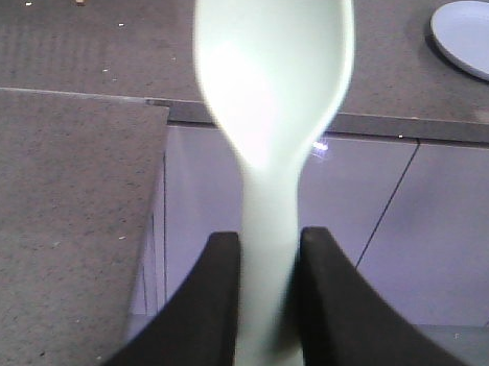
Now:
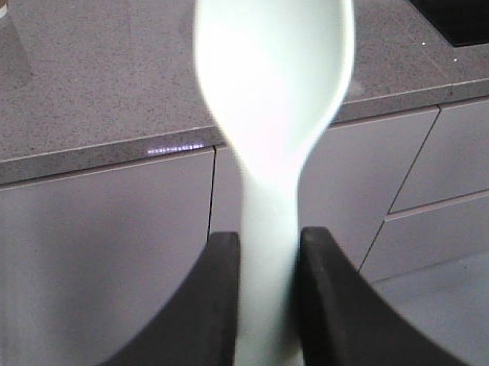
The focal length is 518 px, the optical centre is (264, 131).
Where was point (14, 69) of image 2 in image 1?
hidden
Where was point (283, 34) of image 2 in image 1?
moved
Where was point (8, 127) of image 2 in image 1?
hidden
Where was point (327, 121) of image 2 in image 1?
moved
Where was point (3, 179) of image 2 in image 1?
hidden
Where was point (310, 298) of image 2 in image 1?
on the gripper
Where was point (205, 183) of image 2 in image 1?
[399, 173]
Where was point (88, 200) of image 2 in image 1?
hidden
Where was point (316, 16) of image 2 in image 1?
moved
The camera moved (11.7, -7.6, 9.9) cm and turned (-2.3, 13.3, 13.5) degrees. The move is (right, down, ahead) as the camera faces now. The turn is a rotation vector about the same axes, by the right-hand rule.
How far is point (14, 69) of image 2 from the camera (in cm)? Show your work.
Match in image 1: hidden, so can't triangulate
Estimated depth ~ 72.8 cm
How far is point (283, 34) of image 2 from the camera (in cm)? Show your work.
Match in image 1: it moved, so can't triangulate
Estimated depth ~ 13.9 cm
